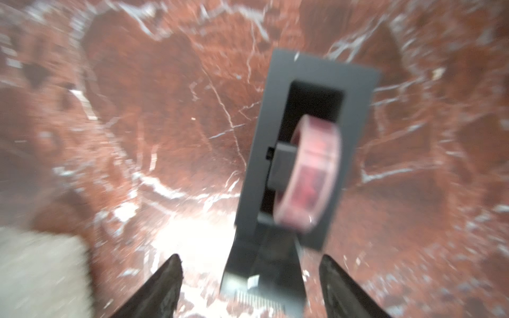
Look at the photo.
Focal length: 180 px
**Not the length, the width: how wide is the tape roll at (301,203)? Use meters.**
0.016m.

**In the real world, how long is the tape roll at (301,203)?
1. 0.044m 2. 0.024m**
1.

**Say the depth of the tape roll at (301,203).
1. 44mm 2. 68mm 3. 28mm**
2.

